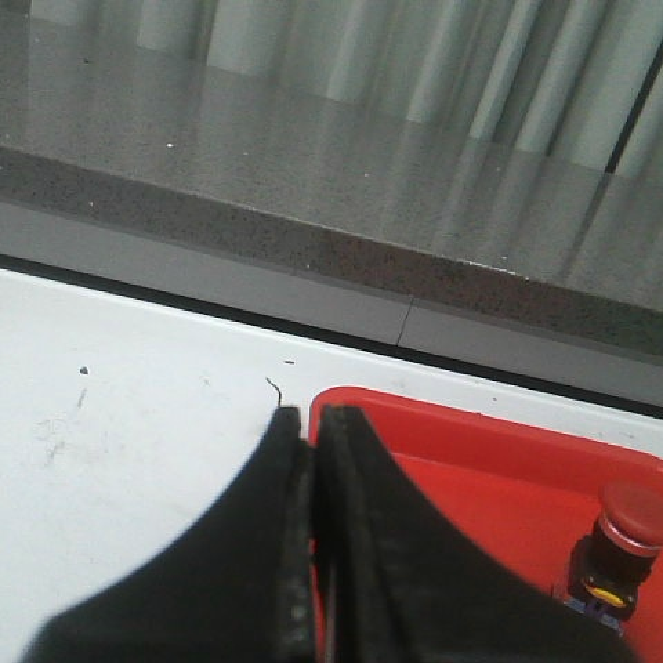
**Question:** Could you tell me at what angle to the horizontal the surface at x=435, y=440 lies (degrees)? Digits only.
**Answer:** 77

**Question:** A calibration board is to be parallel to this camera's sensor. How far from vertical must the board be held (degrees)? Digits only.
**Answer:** 27

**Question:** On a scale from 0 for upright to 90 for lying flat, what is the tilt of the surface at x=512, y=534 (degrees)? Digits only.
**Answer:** 87

